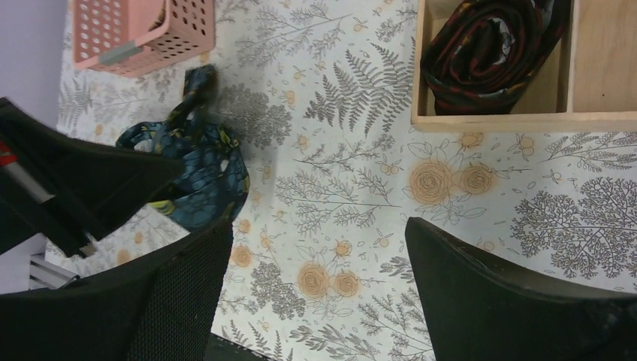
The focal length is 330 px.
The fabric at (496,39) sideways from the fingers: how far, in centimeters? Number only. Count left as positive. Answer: -12.8
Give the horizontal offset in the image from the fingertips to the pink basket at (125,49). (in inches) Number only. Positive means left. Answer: 9.9
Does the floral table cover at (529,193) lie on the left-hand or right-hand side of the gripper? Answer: right
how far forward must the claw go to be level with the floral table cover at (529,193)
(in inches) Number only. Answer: 3.7
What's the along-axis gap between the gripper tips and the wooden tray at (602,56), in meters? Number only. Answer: 0.162
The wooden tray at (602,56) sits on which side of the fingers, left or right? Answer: right
